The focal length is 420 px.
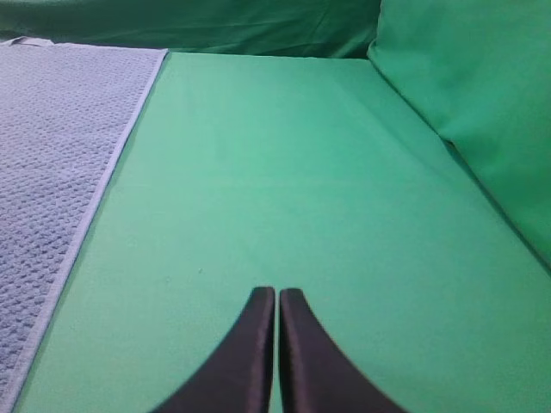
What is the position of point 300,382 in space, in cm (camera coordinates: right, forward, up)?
(0.4, 7.4, -3.2)

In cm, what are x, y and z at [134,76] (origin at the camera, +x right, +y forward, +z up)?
(-18.9, 57.2, 16.0)

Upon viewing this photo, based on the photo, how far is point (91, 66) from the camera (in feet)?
1.93

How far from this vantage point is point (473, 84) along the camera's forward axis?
1.362 feet

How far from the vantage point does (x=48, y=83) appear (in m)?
0.54

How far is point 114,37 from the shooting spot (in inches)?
26.78

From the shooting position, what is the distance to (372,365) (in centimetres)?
25.2

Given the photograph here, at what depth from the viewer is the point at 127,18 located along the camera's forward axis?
664 millimetres

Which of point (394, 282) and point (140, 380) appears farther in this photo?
point (394, 282)

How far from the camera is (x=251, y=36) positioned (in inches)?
26.95

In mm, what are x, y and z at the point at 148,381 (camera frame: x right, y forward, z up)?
(-70, 237, -103)

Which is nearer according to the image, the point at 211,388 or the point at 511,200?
the point at 211,388

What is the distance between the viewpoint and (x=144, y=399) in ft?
0.75

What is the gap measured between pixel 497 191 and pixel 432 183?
5.5 centimetres

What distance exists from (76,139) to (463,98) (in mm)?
393

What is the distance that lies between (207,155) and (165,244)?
130mm

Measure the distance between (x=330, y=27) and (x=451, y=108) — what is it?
0.30 metres

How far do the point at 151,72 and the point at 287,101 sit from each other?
0.20m

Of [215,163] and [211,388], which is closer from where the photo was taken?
[211,388]

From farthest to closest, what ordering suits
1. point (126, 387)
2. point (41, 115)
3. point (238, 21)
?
point (238, 21) > point (41, 115) > point (126, 387)

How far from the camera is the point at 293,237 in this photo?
33.5 cm

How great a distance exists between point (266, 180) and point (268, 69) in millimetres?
282

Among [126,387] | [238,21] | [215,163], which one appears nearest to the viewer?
[126,387]
